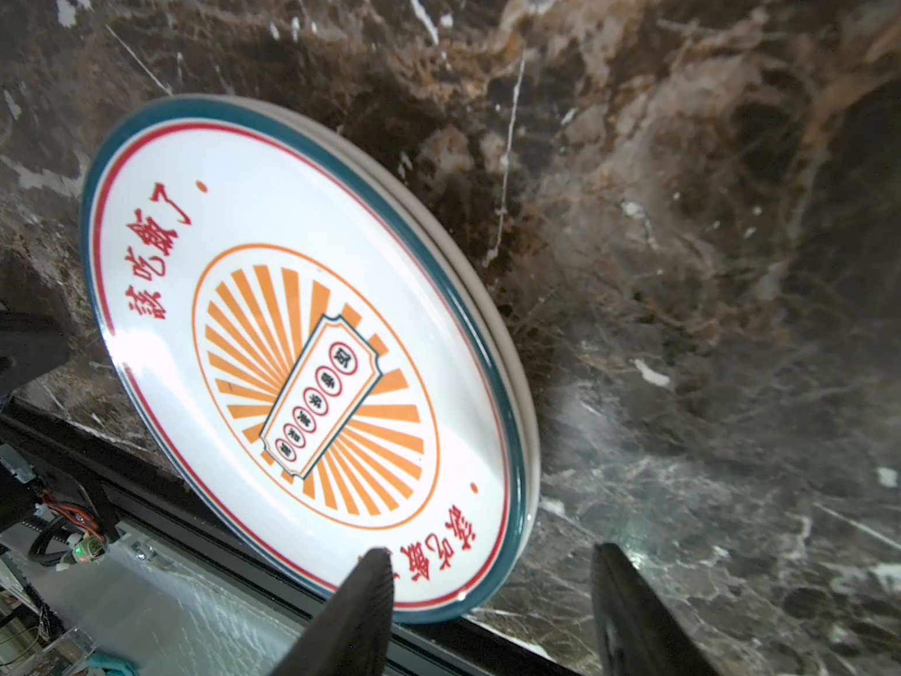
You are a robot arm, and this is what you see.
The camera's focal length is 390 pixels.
left or right to line up w/ the plate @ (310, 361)?
[1] right [2] left
[2] left
Distance from the jaw tips to the plate along the approach axis?
[1] 0.021 meters [2] 0.035 meters [3] 0.059 meters
[3] 0.059 meters
